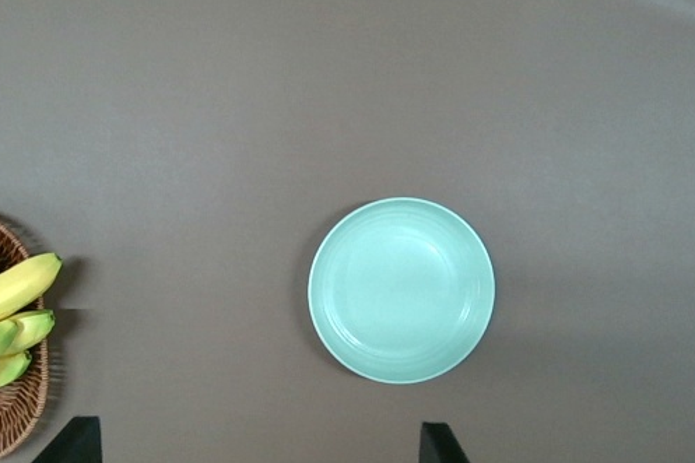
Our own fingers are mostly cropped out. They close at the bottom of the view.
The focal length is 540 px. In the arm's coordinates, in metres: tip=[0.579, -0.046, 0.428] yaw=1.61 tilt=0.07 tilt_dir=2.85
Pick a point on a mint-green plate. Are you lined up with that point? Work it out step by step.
Mint-green plate: at (402, 368)
Spot straight below the gripper: (278, 296)
Gap right in the image ≈ 0.133 m
Gap up in the image ≈ -0.080 m
Image right, in the arm's axes = (cos(yaw), sin(yaw)) = (cos(1.61), sin(1.61)) = (-0.039, 0.999)
Image up, in the arm's axes = (-sin(yaw), cos(yaw)) = (-0.999, -0.039)
Move = gap right × image right + gap up × image up = 0.133 × (-0.039, 0.999) + (-0.080) × (-0.999, -0.039) = (0.075, 0.136) m
New position = tip + move = (0.579, -0.046) + (0.075, 0.136) = (0.654, 0.090) m
Distance to move = √(0.075² + 0.136²) = 0.155 m
Lined up (within 0.02 m)? 0.155 ≥ 0.02, so no
